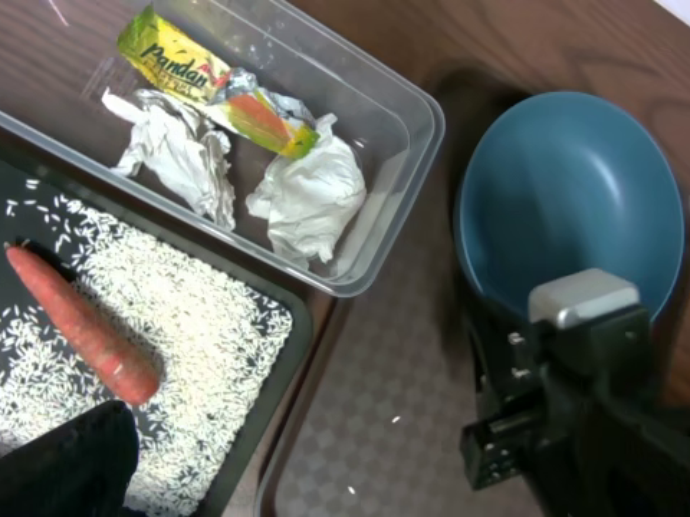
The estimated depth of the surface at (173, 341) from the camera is 0.324 m.
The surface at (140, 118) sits 0.297 m from the camera.
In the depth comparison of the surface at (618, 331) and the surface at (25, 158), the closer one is the surface at (618, 331).
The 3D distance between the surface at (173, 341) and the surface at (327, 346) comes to 0.109 m.
